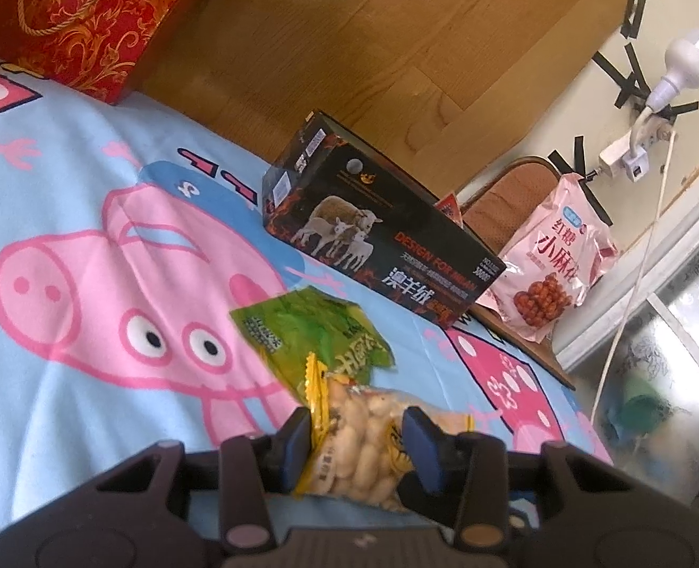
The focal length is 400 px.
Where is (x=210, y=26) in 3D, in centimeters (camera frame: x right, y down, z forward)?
(-14.5, -27.2, 33.2)

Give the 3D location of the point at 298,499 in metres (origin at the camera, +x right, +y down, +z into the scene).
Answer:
(-0.019, 0.075, 0.124)

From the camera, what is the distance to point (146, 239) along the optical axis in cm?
17.8

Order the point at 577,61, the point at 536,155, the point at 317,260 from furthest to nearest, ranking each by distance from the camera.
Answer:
the point at 536,155, the point at 577,61, the point at 317,260

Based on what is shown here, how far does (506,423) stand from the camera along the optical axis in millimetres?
298

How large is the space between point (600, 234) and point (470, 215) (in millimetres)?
208

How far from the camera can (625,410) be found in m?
0.597

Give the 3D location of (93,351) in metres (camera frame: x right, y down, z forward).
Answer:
(-0.089, 0.021, 0.115)

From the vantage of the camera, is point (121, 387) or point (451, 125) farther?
point (451, 125)

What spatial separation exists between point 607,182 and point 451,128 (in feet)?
1.049

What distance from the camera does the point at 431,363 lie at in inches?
11.37

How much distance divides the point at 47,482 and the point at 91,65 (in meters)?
0.314

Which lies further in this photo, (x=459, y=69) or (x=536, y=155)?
(x=536, y=155)

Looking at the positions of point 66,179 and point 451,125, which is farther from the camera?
point 451,125

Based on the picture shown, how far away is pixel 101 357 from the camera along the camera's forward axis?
11.6 centimetres

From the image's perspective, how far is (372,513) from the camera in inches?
5.48

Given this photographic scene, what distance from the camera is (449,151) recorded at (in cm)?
47.9

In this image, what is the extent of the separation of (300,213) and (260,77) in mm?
219

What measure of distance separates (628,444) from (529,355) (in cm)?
33.1

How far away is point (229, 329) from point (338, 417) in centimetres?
6.6

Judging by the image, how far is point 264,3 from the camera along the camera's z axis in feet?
1.082

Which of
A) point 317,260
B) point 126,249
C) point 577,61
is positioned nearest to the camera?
point 126,249

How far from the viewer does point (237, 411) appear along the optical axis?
0.466 feet
